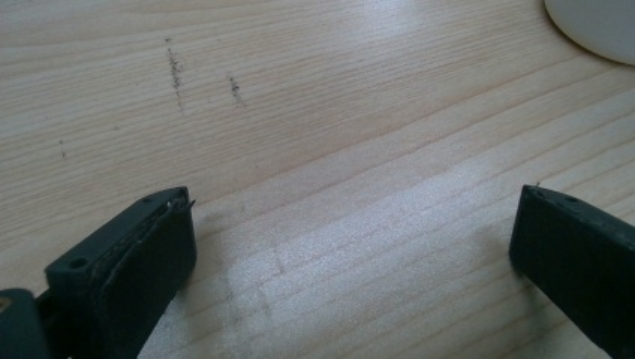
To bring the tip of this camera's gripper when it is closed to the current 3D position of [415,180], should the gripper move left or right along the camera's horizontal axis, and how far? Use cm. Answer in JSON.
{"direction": "right", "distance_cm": 2.6}

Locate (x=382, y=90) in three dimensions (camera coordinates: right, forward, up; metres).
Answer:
(0.027, 0.134, 0.037)

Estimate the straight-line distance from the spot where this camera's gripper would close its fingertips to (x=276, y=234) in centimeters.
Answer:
2.6

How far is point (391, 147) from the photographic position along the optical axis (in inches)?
4.84

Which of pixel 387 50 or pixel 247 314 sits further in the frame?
pixel 387 50

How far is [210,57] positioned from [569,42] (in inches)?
6.39

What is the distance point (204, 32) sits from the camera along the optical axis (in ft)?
0.47

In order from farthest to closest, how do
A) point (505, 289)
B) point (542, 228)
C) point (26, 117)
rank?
point (26, 117), point (505, 289), point (542, 228)

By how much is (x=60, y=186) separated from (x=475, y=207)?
0.14 metres

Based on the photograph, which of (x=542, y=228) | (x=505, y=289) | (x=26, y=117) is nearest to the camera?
(x=542, y=228)

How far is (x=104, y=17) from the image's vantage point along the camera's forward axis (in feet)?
0.49

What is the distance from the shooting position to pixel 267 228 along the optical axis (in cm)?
10.9

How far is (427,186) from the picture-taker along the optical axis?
0.12 metres

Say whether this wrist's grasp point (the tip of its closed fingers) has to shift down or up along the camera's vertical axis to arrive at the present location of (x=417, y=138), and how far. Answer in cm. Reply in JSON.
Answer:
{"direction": "up", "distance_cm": 2.3}

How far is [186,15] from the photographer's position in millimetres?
149

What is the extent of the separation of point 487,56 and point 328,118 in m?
0.08

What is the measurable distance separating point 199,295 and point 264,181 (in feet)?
0.14

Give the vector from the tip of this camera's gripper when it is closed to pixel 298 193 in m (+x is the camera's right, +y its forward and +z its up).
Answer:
(-0.016, 0.001, 0.003)

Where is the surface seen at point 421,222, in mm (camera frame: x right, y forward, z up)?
(35, 111, -14)

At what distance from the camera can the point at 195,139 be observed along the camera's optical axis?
0.12 meters

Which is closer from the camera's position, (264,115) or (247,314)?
(247,314)

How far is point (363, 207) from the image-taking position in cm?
11.3

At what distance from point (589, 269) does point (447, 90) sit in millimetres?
87

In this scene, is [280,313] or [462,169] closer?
[280,313]

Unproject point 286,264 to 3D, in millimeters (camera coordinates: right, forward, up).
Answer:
(-10, 104, -27)

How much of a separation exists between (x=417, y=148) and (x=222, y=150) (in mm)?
73

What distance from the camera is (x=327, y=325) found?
0.10 meters
